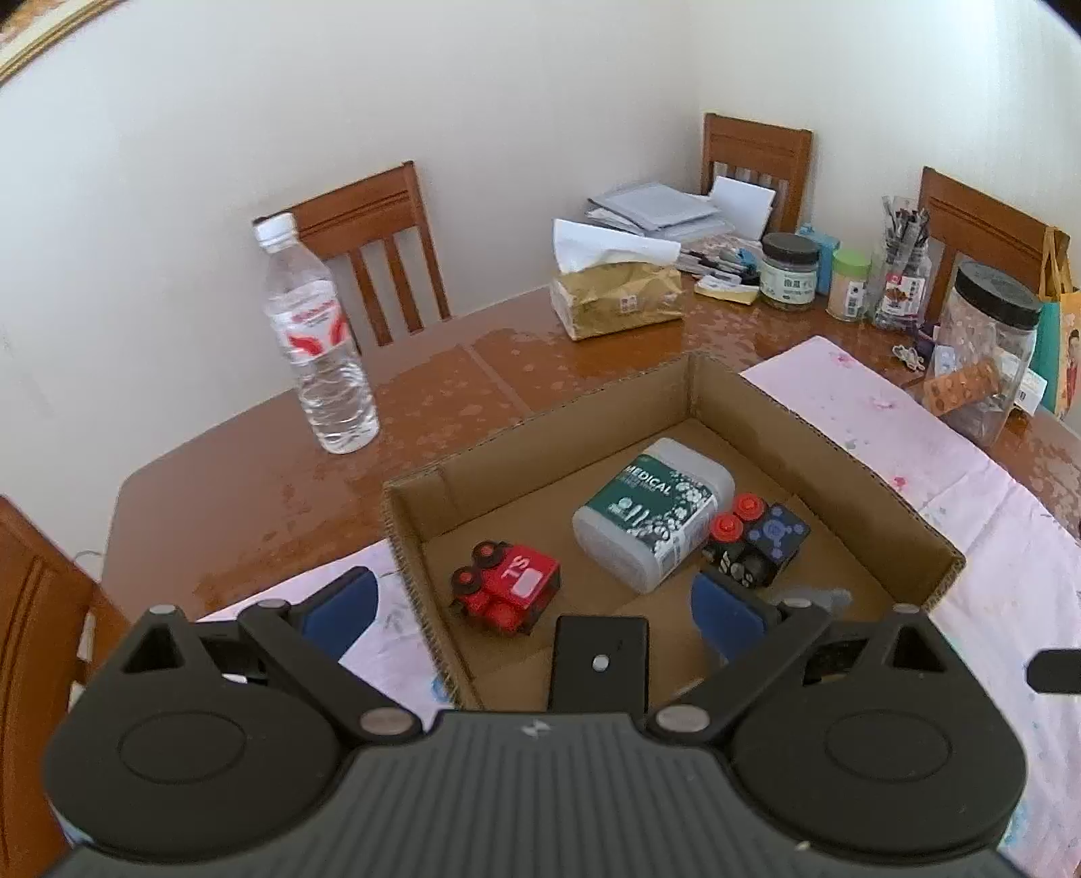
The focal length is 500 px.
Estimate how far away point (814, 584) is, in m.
0.266
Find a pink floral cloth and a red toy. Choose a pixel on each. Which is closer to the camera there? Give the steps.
Pink floral cloth: at (940, 473), depth ≈ 31.7 cm
Red toy: at (508, 586), depth ≈ 27.0 cm
Depths: 27.0 < 31.7
Answer: red toy
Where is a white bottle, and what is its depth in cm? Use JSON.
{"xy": [305, 312], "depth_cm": 35.9}
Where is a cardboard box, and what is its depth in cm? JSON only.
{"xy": [519, 485], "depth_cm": 35.3}
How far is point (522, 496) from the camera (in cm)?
36.0
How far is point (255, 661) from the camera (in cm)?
8.4
